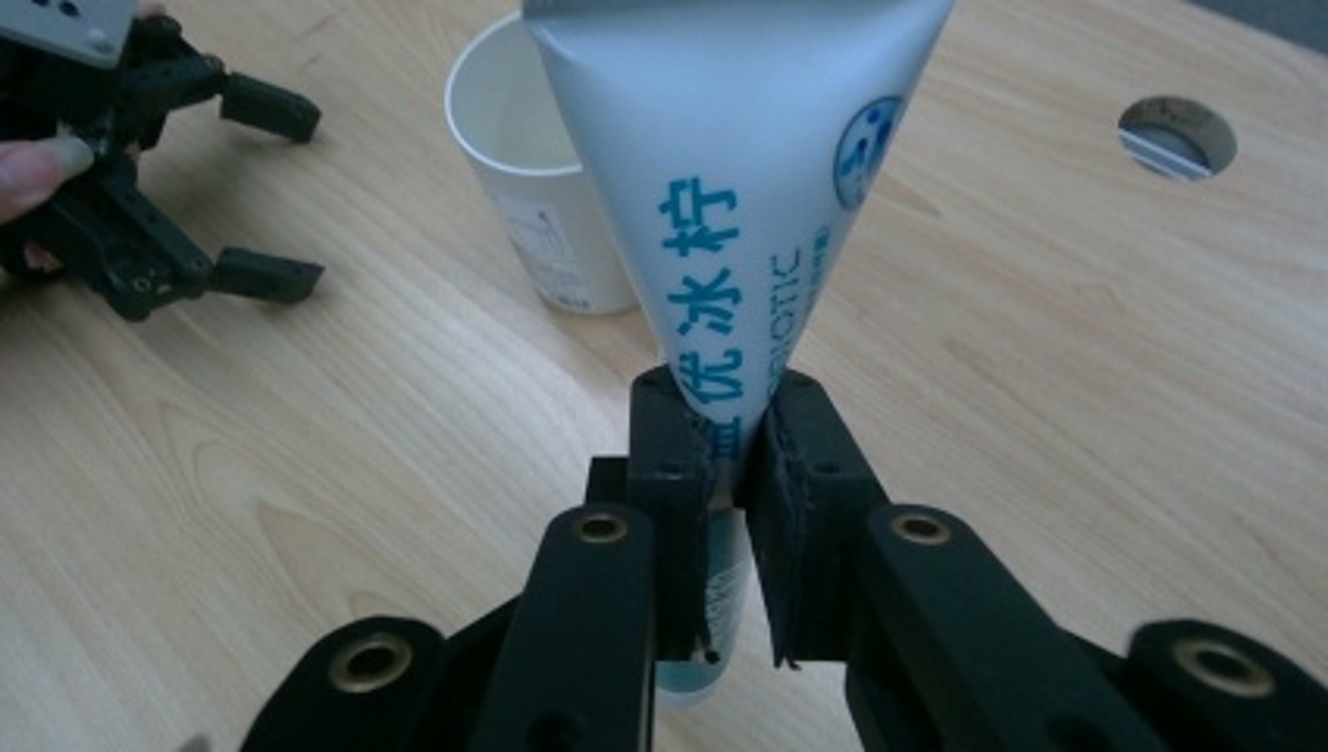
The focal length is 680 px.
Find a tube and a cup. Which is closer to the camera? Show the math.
Tube: at (734, 98), depth ≈ 5.8 cm
Cup: at (499, 104), depth ≈ 25.0 cm
Compare the depths: 5.8 < 25.0
Answer: tube
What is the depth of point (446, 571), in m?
0.26
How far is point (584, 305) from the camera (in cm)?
28.2
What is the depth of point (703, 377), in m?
0.08
